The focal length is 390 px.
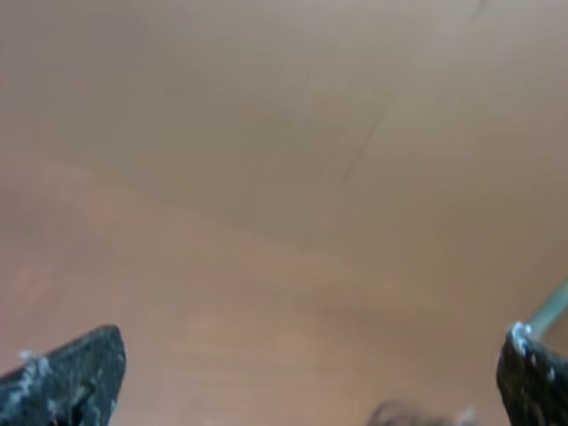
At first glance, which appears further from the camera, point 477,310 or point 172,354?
point 477,310

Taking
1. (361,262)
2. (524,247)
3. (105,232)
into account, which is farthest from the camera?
(524,247)

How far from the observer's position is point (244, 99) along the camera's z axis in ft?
1.91

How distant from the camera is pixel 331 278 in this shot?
2.385 feet

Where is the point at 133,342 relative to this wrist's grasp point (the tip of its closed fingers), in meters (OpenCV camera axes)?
(-0.148, 0.088, 0.278)

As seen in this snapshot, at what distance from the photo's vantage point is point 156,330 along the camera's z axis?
402mm

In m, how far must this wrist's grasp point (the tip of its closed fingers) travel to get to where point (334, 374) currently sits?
0.41

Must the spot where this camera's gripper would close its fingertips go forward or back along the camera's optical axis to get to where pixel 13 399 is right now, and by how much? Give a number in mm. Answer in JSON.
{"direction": "back", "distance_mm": 30}

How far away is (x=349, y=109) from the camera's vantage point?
2.042 ft

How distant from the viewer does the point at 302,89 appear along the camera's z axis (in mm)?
594

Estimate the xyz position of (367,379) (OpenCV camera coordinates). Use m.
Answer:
(0.110, 0.218, 0.495)

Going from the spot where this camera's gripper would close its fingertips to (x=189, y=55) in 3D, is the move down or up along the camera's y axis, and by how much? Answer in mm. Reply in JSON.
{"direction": "up", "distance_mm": 253}

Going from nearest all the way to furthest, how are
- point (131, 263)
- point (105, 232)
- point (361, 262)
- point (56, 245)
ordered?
point (56, 245), point (131, 263), point (105, 232), point (361, 262)

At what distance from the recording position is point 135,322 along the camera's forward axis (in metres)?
0.40

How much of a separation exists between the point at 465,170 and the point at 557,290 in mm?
502

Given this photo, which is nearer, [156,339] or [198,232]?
[156,339]

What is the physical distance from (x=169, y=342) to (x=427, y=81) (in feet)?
1.82

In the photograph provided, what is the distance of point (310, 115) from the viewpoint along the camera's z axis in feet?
2.01

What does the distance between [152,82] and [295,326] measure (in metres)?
0.39

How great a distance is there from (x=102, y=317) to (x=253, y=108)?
357 millimetres

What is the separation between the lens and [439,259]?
0.80m

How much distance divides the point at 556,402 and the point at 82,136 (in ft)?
2.00

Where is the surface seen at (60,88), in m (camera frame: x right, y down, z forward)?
(-0.293, -0.165, 0.529)

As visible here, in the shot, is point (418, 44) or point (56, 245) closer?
point (56, 245)

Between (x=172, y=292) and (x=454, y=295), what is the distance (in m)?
0.66

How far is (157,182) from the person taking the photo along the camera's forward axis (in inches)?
23.98

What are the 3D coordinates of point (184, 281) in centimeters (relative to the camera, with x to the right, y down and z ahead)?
(-12.6, 8.6, 49.9)
